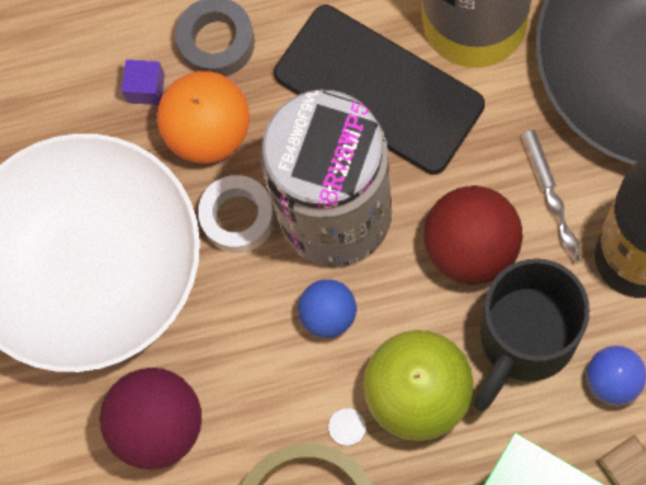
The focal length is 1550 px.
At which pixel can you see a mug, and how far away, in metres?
(530, 324), 1.049 metres

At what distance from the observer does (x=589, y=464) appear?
1.03 metres

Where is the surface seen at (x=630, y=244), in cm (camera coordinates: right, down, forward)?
(18.9, 0.1, 94.8)

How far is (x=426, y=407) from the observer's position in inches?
38.63

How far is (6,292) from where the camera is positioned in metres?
1.07

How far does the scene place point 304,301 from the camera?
1.03m

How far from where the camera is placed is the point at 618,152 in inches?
41.16

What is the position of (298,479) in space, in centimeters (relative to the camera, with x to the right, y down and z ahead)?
(-1.6, 15.9, 103.6)

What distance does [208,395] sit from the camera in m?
1.05

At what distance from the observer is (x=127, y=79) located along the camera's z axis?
3.582 feet

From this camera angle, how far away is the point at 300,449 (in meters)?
1.02
